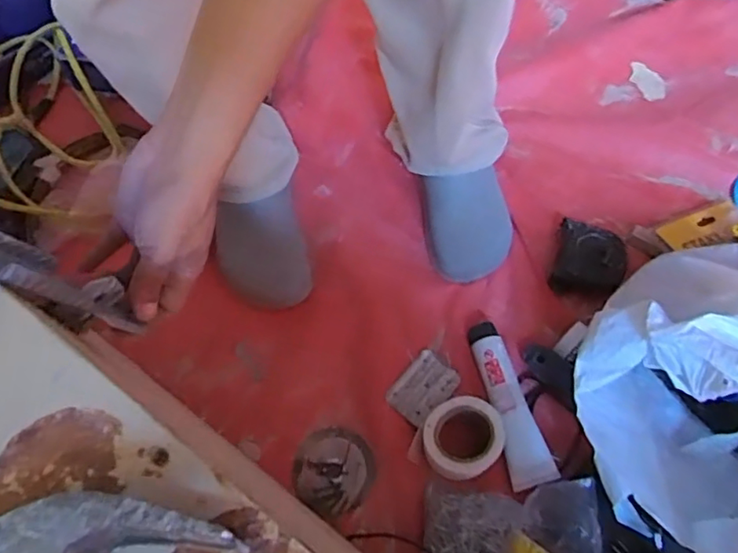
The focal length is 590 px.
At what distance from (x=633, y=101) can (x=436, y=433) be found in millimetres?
548

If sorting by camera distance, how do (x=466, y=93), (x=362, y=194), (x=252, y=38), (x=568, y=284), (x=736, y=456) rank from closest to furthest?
1. (x=252, y=38)
2. (x=466, y=93)
3. (x=736, y=456)
4. (x=568, y=284)
5. (x=362, y=194)

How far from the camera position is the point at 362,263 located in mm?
734

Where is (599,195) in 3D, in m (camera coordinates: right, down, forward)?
(0.294, -0.103, 0.742)

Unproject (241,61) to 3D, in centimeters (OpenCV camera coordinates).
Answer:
(-7.4, -12.6, 33.9)

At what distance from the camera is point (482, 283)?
70.9cm

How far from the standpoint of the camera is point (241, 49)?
33.6 cm

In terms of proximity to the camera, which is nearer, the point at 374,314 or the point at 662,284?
the point at 662,284

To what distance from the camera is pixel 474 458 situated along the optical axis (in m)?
0.580

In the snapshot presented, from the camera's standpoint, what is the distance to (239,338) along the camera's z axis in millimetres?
700

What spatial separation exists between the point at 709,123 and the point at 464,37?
506mm

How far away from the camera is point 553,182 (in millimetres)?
759

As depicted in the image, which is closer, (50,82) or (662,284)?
(662,284)

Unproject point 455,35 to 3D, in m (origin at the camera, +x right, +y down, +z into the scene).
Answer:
(0.069, -0.191, 0.458)

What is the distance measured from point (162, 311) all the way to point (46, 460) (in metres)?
0.183

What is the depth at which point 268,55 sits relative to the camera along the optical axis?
0.340m

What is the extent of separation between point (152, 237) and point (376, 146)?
1.538 ft

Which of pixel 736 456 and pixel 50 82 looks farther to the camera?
pixel 50 82

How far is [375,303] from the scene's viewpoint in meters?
0.707

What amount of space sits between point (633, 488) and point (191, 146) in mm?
452

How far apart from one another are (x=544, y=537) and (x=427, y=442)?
0.137m

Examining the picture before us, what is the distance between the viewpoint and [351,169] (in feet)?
2.568

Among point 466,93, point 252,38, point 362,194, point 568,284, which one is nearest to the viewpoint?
point 252,38
